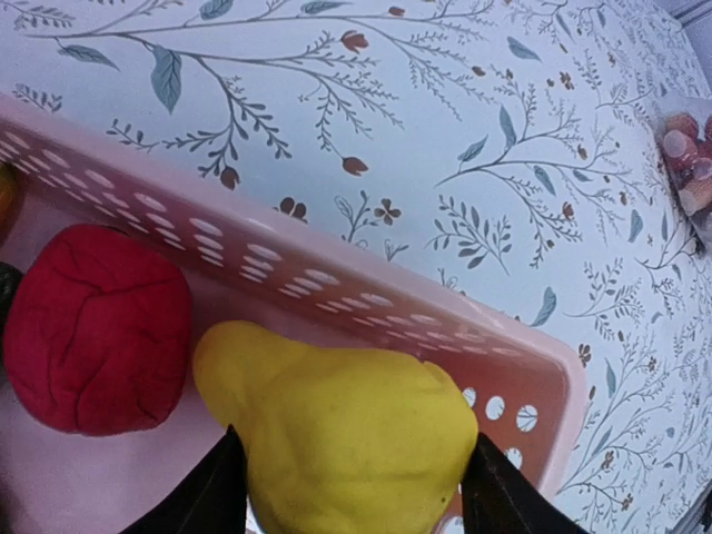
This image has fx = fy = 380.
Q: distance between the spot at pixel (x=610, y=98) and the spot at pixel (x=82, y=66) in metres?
0.375
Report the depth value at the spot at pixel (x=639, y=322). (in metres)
0.232
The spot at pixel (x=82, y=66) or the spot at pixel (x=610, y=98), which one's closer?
spot at pixel (x=82, y=66)
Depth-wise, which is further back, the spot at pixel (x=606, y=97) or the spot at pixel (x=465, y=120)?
spot at pixel (x=606, y=97)
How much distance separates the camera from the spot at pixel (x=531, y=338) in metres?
0.093
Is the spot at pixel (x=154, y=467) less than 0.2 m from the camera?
yep
